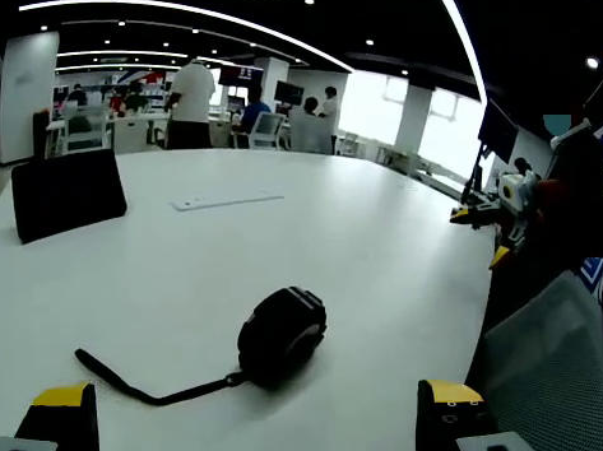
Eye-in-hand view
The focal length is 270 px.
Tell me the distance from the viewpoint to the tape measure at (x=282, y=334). The camera is 206 mm from the tape measure at (x=282, y=334).
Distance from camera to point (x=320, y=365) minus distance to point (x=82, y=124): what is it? About -1749 mm.
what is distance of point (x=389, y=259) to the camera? Its depth is about 545 mm.
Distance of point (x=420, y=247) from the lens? 655 mm or so.
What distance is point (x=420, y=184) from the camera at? I'd say 1798 mm.
